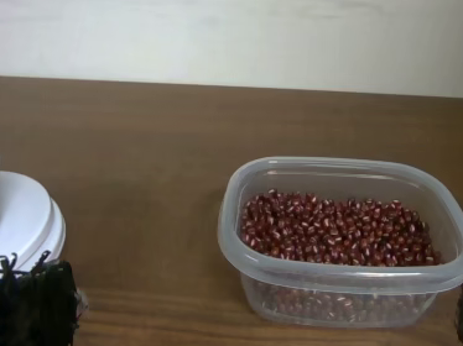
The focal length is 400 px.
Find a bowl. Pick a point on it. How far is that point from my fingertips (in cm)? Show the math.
Where the fingertips would meet: at (272, 284), depth ≈ 9.5 cm
Bowl: at (308, 293), depth ≈ 23.8 cm
Ahead = object depth − fingertip depth = 23.8 − 9.5 = 14.3 cm
Right of the fingertips ≈ 2.1 cm
Down from the fingertips ≈ 5.9 cm
Distance = √(ahead² + right² + down²) = √(14.3² + 2.1² + 5.9²) = 15.6 cm
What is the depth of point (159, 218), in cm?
36.0
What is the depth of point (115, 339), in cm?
25.8
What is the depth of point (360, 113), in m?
0.562
